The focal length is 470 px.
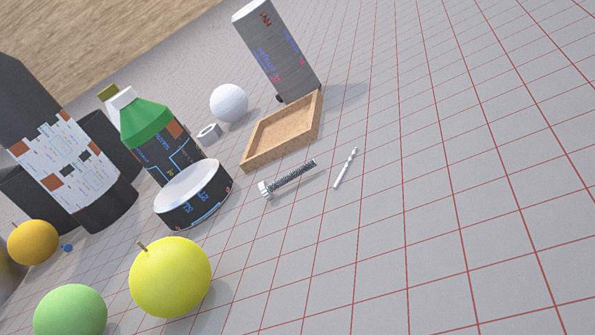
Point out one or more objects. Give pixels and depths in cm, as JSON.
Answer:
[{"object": "bottle", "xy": [155, 136], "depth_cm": 53.3}, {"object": "nut", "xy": [210, 134], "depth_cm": 68.2}, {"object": "ball", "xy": [70, 317], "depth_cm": 37.0}]

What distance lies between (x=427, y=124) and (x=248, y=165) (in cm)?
20.6

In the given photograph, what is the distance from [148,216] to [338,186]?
0.301 metres

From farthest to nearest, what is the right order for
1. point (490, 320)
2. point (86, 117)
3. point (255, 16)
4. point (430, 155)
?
1. point (86, 117)
2. point (255, 16)
3. point (430, 155)
4. point (490, 320)

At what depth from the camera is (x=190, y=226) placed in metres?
0.473

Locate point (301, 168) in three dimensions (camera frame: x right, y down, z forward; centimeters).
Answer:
(0.3, 0.1, 42.0)

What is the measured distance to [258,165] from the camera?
508mm

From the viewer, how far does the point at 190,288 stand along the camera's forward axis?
1.090ft

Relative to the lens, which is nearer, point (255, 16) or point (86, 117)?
point (255, 16)

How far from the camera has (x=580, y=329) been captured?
18.7 centimetres

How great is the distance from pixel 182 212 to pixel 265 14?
0.247m

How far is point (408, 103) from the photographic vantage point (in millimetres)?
433

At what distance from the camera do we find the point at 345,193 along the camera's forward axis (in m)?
0.367

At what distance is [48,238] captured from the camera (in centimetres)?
66.2

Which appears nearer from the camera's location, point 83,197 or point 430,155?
point 430,155

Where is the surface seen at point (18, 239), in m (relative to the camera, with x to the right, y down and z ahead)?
(-0.384, 0.099, 0.645)

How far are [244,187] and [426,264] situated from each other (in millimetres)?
264

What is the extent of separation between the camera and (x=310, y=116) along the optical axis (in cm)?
50.8
